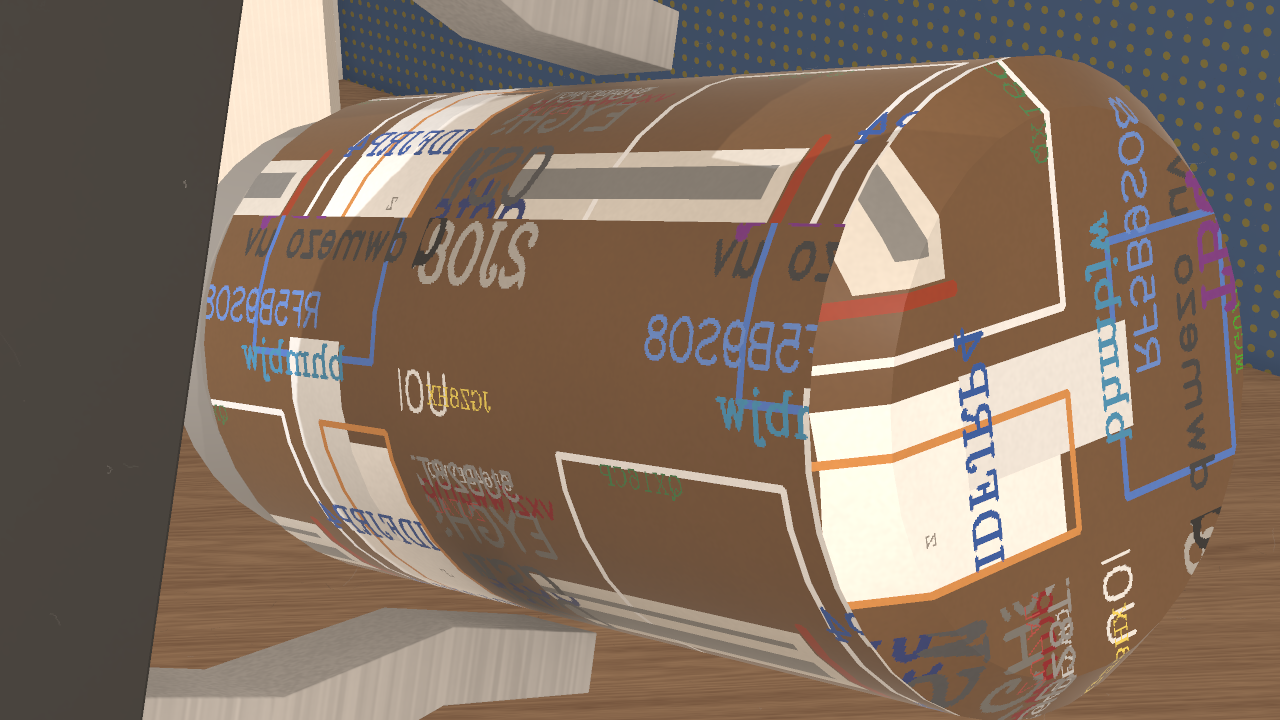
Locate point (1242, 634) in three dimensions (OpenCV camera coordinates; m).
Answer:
(0.600, 0.273, 2.021)

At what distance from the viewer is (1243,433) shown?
96.25 inches

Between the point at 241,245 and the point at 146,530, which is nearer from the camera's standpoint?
the point at 146,530

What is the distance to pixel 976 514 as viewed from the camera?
8.76 inches

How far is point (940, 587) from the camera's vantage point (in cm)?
21.9

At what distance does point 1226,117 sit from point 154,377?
2.48 metres

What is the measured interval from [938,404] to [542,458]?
0.06 m

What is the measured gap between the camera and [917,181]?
0.22 m

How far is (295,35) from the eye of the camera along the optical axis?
291.8 cm

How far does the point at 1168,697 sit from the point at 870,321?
1.80 m

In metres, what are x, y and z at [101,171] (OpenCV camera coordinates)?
(-0.055, -0.019, 0.207)

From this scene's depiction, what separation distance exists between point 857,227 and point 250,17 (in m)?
2.79

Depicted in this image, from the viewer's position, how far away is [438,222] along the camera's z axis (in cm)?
27.0

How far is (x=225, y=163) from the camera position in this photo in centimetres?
298.7

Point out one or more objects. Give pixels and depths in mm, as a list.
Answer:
- jar (745, 364): 220 mm

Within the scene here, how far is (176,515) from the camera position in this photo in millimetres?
2283

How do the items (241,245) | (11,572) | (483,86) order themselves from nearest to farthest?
1. (11,572)
2. (241,245)
3. (483,86)

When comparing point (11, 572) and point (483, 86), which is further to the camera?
point (483, 86)
